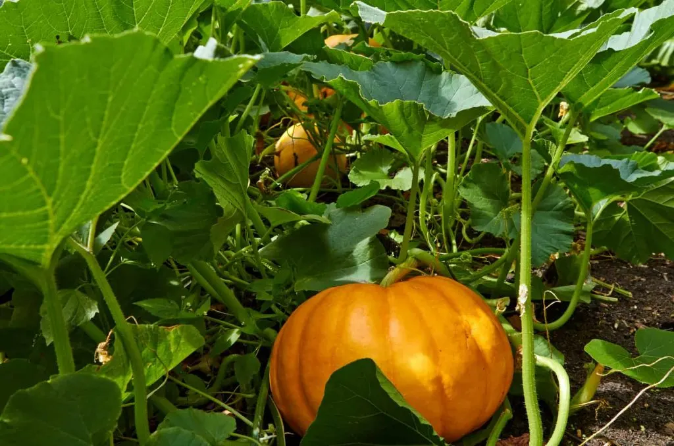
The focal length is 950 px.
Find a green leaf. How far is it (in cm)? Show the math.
Location: (407, 100)
Edge pixels: (302, 68), (482, 113)
Size in pixels = sqrt((482 - 302)^2 + (113 - 68)^2) = 186 px
Actual size: about 29.9 cm
Depth = focal length * actual size / size in pixels = 950 * 29.9 / 186 = 152.7 cm
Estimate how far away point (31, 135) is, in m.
1.006
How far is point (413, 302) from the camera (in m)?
1.482
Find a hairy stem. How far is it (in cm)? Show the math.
Location: (449, 193)
Edge pixels: (446, 250), (453, 133)
Size in pixels = sqrt((453 - 446)^2 + (250 - 133)^2) = 117 px
Actual size: about 22.9 cm
Depth = focal length * actual size / size in pixels = 950 * 22.9 / 117 = 185.9 cm
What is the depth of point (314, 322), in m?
1.484
